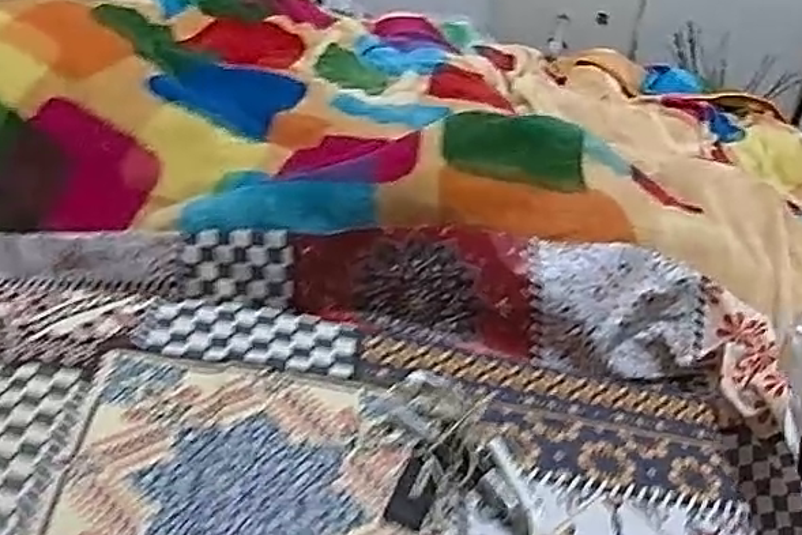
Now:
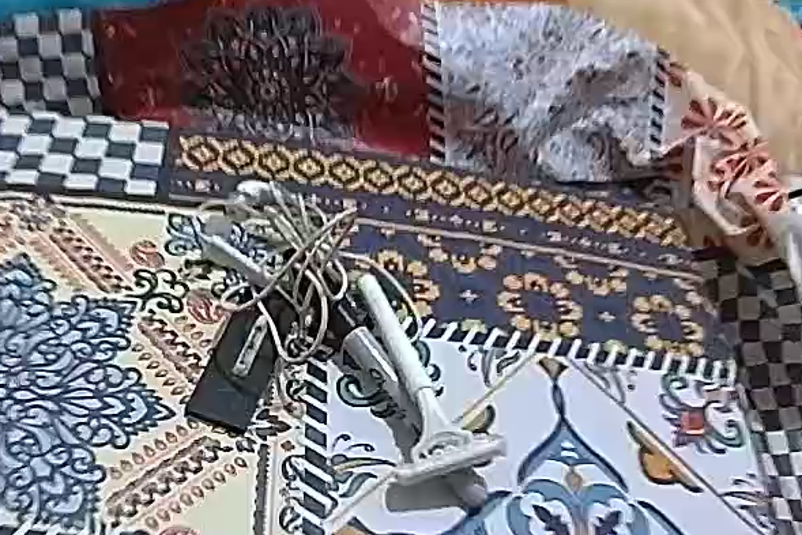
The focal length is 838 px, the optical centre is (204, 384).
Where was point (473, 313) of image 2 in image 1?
[561, 467]
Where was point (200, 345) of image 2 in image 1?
[389, 476]
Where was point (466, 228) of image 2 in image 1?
[557, 410]
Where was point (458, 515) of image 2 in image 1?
out of view
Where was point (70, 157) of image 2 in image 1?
[288, 345]
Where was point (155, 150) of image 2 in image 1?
[348, 345]
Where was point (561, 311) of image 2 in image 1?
[621, 467]
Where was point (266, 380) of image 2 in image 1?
[431, 501]
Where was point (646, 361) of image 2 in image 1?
[677, 501]
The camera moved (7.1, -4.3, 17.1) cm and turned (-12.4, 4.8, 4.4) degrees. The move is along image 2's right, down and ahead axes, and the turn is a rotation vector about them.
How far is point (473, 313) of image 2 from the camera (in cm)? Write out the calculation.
In image 1: (561, 467)
Lens distortion: too large to triangulate
Depth ≈ 35.6 cm
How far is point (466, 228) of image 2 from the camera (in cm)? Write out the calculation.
In image 1: (557, 410)
Lens distortion: too large to triangulate
Depth ≈ 39.1 cm
